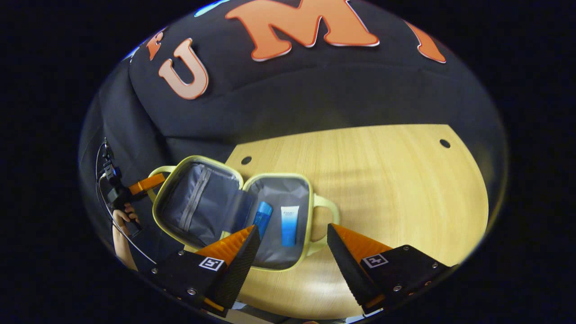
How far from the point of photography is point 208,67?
12.66 inches

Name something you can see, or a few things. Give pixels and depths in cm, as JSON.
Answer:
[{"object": "suitcase", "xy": [276, 193], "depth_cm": 44.7}]

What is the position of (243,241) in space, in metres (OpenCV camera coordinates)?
(-0.041, 0.078, 0.111)

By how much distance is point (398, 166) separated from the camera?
37.0cm

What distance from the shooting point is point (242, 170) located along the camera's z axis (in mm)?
616

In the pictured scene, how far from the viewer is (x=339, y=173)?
441 millimetres

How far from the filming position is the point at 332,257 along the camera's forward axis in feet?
0.877

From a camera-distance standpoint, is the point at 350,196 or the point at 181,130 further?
the point at 181,130

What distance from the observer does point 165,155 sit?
25.56 inches

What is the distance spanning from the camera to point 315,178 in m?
0.458

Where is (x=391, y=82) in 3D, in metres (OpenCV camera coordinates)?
(0.335, -0.308, 0.303)

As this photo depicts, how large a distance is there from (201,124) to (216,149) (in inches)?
8.15

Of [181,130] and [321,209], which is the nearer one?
[321,209]

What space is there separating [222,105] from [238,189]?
0.379 m

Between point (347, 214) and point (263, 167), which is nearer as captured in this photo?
point (347, 214)

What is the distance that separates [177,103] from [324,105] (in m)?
0.641

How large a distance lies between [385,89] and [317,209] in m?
0.491

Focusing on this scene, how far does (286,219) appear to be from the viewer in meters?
0.358
